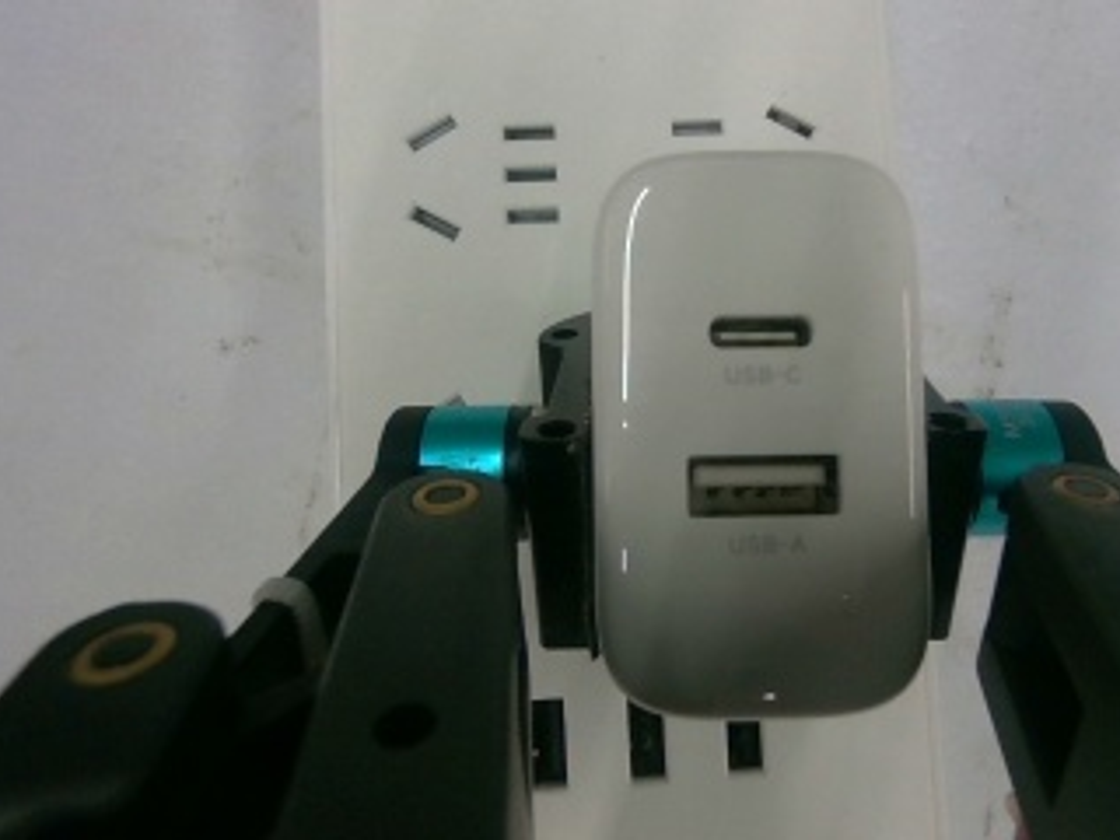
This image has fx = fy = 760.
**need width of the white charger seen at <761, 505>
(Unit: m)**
I'd say 0.033 metres.

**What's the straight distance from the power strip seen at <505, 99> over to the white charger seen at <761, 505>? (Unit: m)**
0.075 metres or so.

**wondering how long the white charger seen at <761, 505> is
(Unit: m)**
0.057 metres end to end.

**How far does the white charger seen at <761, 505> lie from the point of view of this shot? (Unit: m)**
It's about 0.076 metres away.

